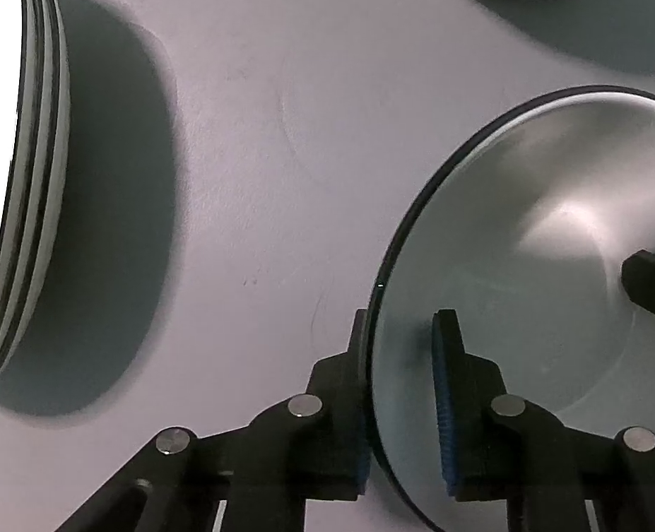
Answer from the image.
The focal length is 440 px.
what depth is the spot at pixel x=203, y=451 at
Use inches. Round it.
Approximately 3 inches.
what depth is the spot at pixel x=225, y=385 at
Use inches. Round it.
Approximately 5 inches.
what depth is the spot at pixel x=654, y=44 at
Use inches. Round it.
Approximately 4 inches.
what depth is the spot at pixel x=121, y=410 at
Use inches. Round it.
Approximately 5 inches.
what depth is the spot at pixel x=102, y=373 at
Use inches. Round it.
Approximately 5 inches.
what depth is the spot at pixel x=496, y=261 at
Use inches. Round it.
Approximately 5 inches.
